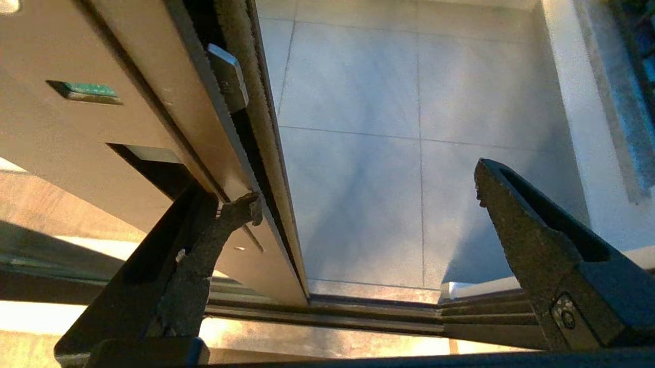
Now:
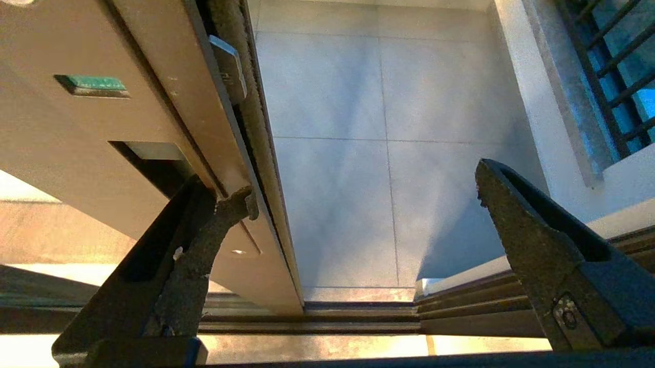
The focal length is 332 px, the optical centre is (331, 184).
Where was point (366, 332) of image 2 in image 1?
[389, 331]
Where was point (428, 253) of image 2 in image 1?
[455, 257]
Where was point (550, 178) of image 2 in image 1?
[589, 190]
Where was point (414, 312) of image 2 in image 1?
[438, 314]
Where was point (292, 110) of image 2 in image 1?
[326, 103]
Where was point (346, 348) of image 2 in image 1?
[368, 345]
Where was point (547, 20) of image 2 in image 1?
[600, 23]
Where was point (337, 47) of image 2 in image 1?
[375, 41]
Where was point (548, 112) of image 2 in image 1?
[592, 121]
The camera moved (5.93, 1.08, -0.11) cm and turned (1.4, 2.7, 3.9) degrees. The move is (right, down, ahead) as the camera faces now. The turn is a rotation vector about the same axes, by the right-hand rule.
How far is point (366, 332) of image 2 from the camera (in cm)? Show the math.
Match in image 1: (389, 331)
Lens distortion: small
With the camera's turn undone = (389, 331) rotated by (-1.4, -2.7, -3.9) degrees = (384, 336)
Parallax in x = 384 − 366 = 18 px
Pixels from centre = 384 − 331 = 53 px
Depth = (focal length × move right − pixels from centre × move ahead) ÷ parallax = (332 × 5.93 − 53 × (-0.11)) ÷ 18 = (1968.76 − (-5.83)) ÷ 18 = 1974.59 ÷ 18 = 109.7 cm
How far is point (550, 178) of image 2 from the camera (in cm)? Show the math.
Match in image 1: (589, 190)
Lens distortion: small
With the camera's turn undone = (589, 190) rotated by (-1.4, -2.7, -3.9) degrees = (565, 181)
Parallax in x = 565 − 550 = 15 px
Pixels from centre = 565 − 331 = 234 px
Depth = (focal length × move right − pixels from centre × move ahead) ÷ parallax = (332 × 5.93 − 234 × (-0.11)) ÷ 15 = (1968.76 − (-25.74)) ÷ 15 = 1994.5 ÷ 15 = 133.0 cm
